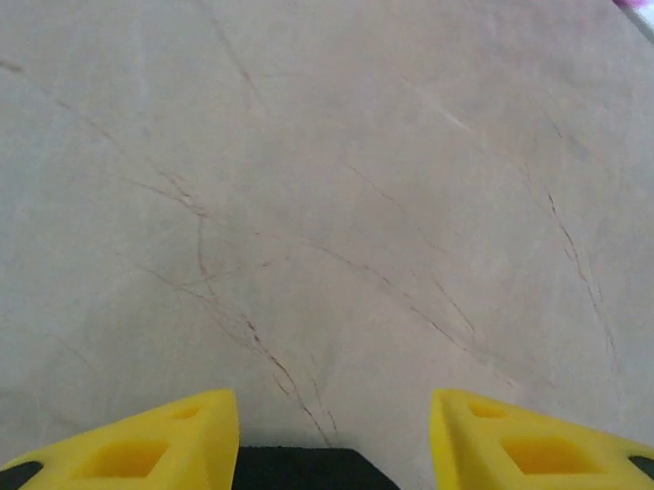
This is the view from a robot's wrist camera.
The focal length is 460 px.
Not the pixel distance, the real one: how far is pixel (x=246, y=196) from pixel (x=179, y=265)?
The distance is about 0.028 m.
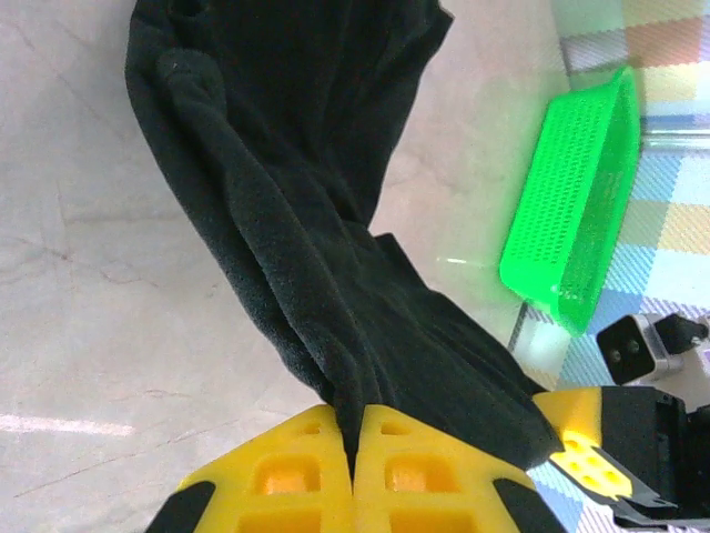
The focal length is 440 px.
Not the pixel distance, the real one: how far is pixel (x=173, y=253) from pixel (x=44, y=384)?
The distance is about 0.094 m.
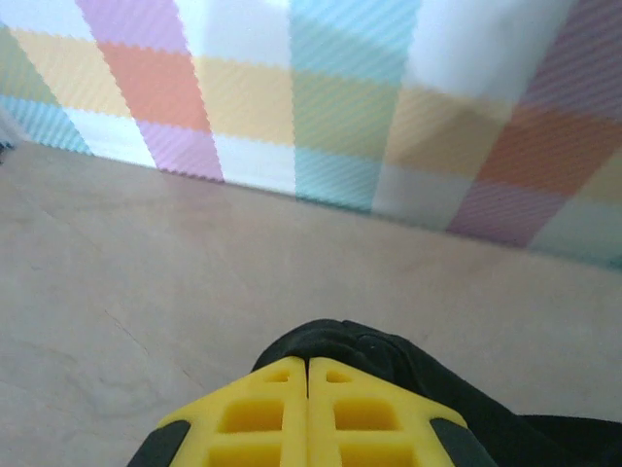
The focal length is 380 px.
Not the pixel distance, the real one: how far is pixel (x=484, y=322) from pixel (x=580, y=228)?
The distance is about 0.137 m.
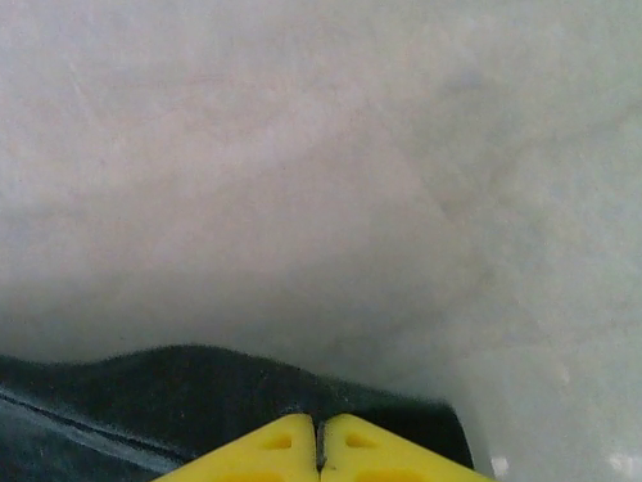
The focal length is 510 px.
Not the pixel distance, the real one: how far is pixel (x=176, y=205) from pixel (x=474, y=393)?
The distance is about 0.111 m.
